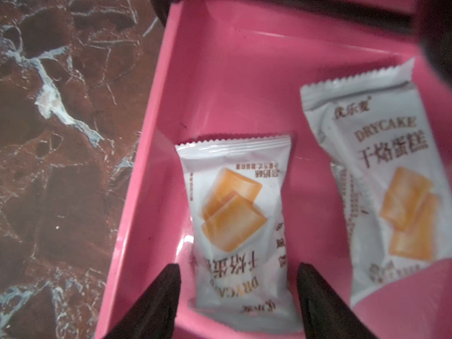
Measured left/right from the fingertips, the white packet at (365, 114) sits 50 millimetres to the right.
Aligning the fingers with the white packet at (365, 114), as seen in the wrist camera, takes a vertical move of 69 millimetres up.
Along the gripper's pointing direction, the white packet at (365, 114) lies ahead of the fingertips by 15 millimetres.
